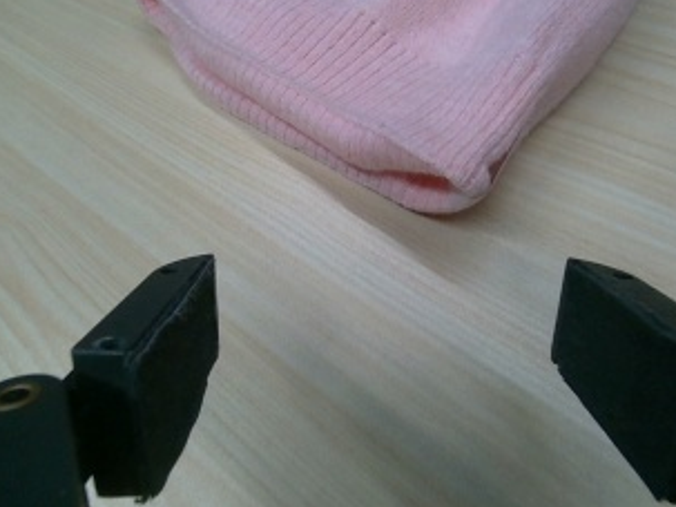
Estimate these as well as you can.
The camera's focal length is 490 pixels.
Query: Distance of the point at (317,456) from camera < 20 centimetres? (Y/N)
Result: Y
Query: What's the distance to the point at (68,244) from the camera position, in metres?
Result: 0.174 metres
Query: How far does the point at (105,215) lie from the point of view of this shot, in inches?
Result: 7.0 inches
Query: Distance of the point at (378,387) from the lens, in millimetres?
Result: 130 millimetres
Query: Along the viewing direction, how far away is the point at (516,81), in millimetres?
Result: 139 millimetres
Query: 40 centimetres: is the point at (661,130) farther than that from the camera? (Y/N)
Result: N
